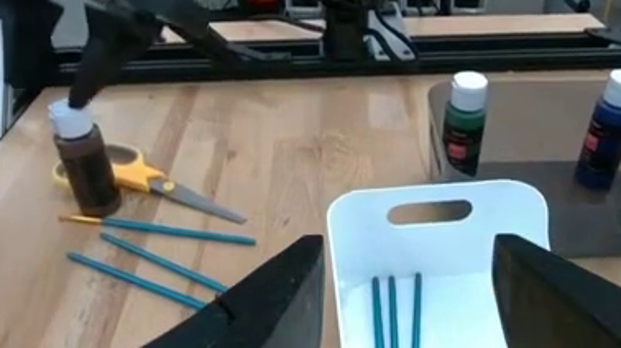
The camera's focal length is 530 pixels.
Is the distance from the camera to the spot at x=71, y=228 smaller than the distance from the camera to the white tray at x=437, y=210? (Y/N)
N
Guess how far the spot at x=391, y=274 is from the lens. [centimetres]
37.7 cm
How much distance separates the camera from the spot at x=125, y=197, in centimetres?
47.7 cm
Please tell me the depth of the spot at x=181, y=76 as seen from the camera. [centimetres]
64.0 cm
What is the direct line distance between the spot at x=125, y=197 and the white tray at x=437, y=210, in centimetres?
27.2 cm
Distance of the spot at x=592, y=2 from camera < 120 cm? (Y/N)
N
